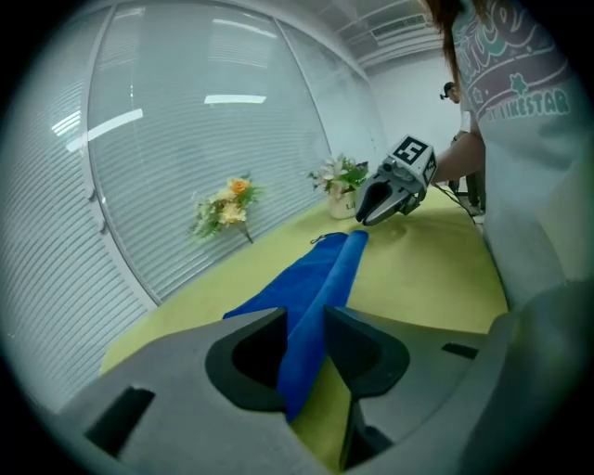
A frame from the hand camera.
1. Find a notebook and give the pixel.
I can't see the notebook here.
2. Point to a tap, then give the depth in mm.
There isn't a tap in this view.
